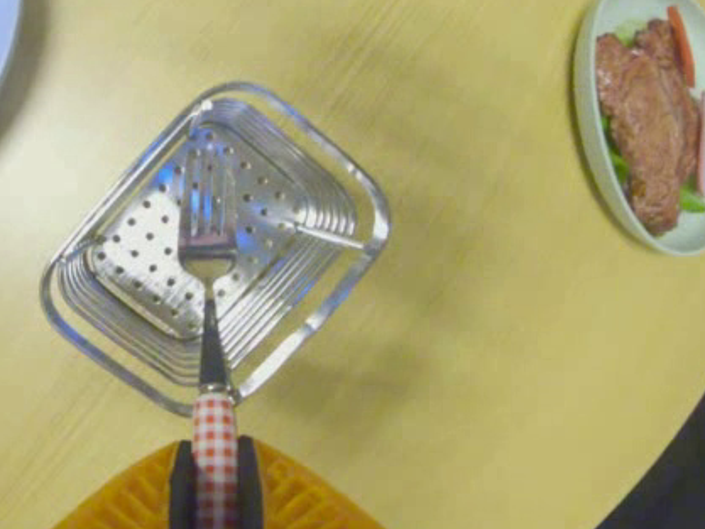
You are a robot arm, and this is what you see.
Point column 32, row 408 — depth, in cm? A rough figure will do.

25 centimeters

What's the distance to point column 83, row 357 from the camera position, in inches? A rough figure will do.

10 inches

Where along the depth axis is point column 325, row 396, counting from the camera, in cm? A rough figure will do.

30 centimeters

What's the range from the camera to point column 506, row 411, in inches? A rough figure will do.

13 inches

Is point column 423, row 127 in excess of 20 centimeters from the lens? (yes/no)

yes

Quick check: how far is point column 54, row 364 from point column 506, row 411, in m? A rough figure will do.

0.27 meters

